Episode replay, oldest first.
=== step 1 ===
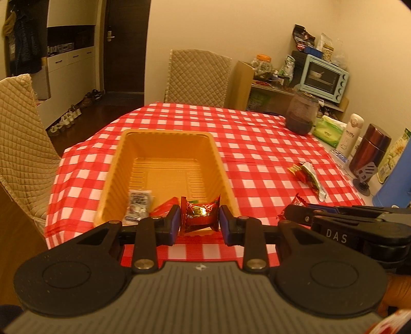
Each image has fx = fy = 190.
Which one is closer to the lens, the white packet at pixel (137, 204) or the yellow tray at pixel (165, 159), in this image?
The white packet.
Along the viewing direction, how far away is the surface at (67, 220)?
28.3 centimeters.
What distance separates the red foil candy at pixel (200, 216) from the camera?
14.3 centimeters.
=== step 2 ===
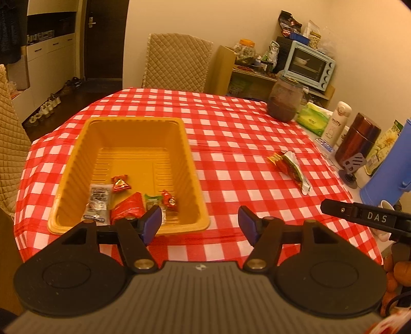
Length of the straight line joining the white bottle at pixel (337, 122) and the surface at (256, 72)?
75.4 centimeters.
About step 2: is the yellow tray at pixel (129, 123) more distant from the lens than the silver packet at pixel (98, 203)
Yes.
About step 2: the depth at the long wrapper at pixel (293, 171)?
42.9 centimeters.
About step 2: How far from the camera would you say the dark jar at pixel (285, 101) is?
64.7 centimeters.
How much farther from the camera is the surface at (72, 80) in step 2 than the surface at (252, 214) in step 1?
194.5 centimeters.
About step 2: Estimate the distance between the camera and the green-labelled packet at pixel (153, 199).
29.7 centimeters.
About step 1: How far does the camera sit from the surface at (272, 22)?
117.5 centimeters.
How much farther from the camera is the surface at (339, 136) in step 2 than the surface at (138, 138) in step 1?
15.3 centimeters.
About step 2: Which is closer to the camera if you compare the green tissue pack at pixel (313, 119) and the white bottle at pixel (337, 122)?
The white bottle.
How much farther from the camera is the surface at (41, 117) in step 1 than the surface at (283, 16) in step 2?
41.7 centimeters.
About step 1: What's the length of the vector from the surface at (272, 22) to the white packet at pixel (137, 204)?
164.1 centimeters.
